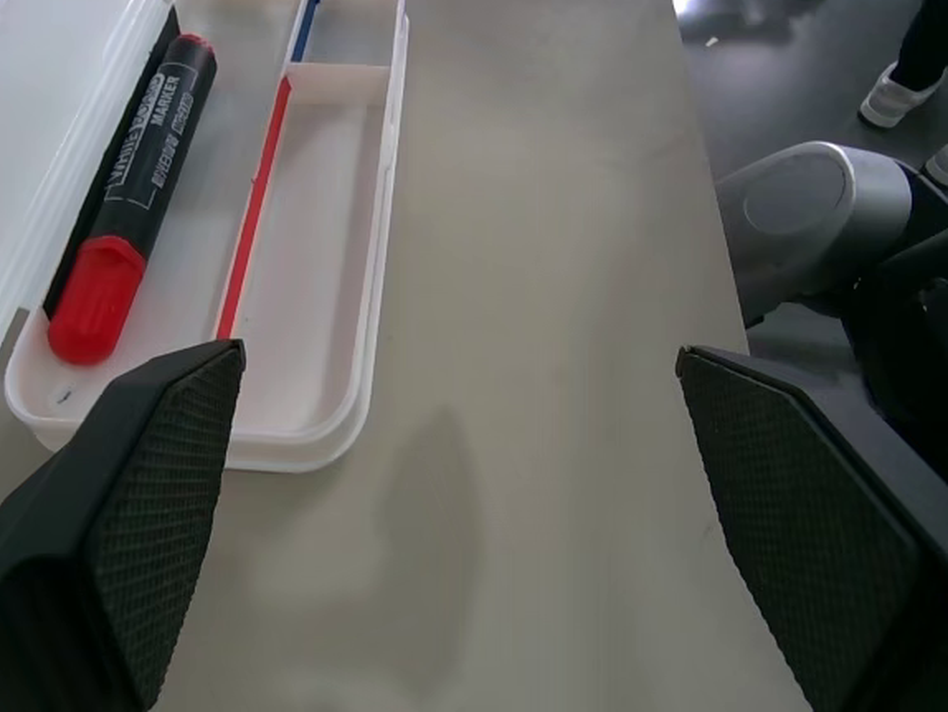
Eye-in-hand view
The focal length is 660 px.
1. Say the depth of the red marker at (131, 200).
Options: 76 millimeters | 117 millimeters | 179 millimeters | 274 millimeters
179 millimeters
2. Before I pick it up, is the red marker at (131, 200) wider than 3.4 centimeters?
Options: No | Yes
No
